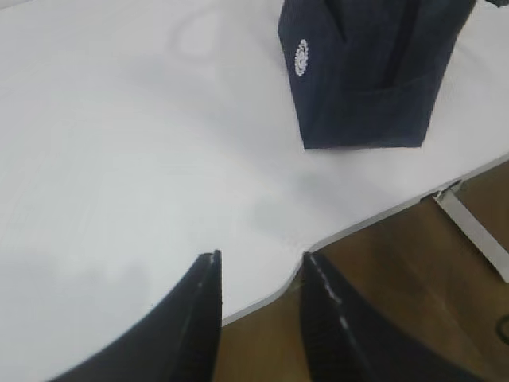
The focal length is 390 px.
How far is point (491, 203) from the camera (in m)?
1.149
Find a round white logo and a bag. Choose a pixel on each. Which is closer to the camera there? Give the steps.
Round white logo: pixel (303, 51), depth ≈ 38.0 cm
Bag: pixel (367, 60), depth ≈ 30.7 cm
Depths: 30.7 < 38.0
Closer to the camera: bag
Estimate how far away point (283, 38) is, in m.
0.480
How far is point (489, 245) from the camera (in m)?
1.058
